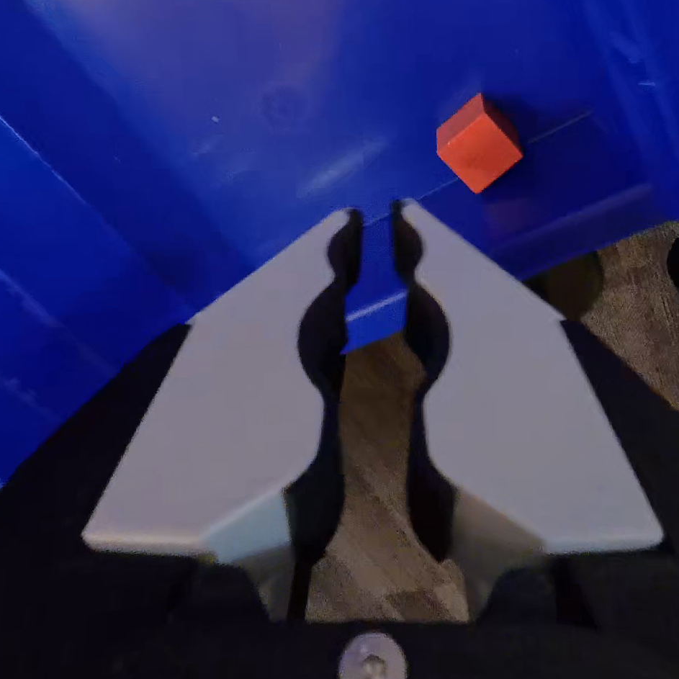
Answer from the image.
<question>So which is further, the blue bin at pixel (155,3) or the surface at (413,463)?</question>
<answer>blue bin at pixel (155,3)</answer>
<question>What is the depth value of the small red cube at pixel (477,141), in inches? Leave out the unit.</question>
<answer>6.8</answer>
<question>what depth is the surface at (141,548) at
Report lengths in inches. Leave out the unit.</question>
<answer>2.7</answer>
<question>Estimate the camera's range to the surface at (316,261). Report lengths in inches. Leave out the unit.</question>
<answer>4.4</answer>
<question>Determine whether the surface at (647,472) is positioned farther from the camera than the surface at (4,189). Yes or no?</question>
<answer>no</answer>
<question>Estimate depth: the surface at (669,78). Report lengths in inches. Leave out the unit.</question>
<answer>3.9</answer>
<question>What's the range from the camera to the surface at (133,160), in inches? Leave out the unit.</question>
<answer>8.6</answer>
